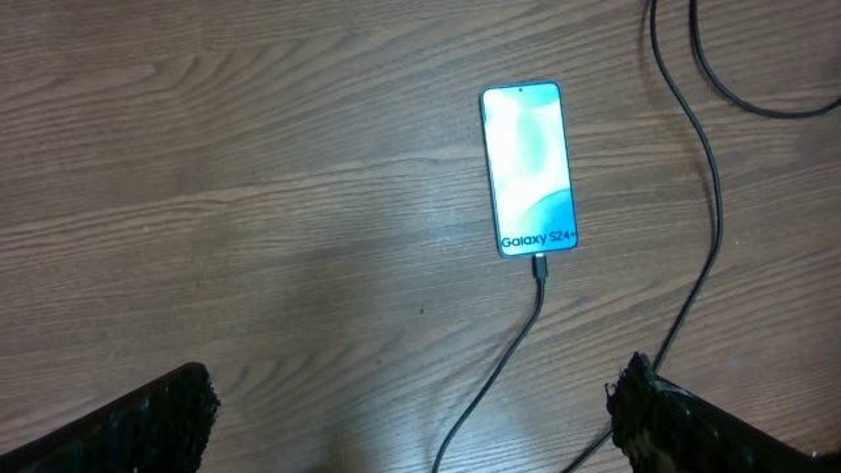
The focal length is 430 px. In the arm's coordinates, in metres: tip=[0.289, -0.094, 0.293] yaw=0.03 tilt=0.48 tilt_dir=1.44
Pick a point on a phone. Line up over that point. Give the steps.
Phone: pixel (521, 105)
Where the gripper would land: (393, 279)
Gap right in the image ≈ 0.117 m
Gap up in the image ≈ 0.163 m
Image right, in the arm's axes = (cos(yaw), sin(yaw)) = (cos(0.03), sin(0.03)) = (1.000, 0.030)
Image up, in the arm's axes = (-sin(yaw), cos(yaw)) = (-0.030, 1.000)
Move = gap right × image right + gap up × image up = 0.117 × (1.000, 0.030) + 0.163 × (-0.030, 1.000) = (0.112, 0.167) m
Goal = tip + move = (0.289, -0.094) + (0.112, 0.167) = (0.401, 0.073) m
Length of the move = √(0.112² + 0.167²) = 0.201 m
Lined up to begin with (within 0.02 m)? 0.201 ≥ 0.02, so no
